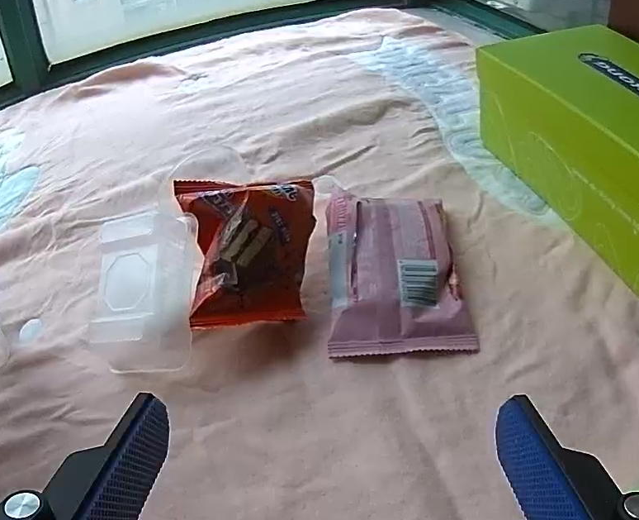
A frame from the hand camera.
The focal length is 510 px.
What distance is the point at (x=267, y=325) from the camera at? I'd say 28.0 cm.
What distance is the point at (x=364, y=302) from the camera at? I'd say 27.0 cm.
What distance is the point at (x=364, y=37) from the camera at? I'd say 62.8 cm.
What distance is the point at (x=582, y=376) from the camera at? I'd say 23.4 cm.
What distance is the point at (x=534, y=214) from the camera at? I'd say 33.6 cm.
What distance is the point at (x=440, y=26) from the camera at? I'd say 67.1 cm.
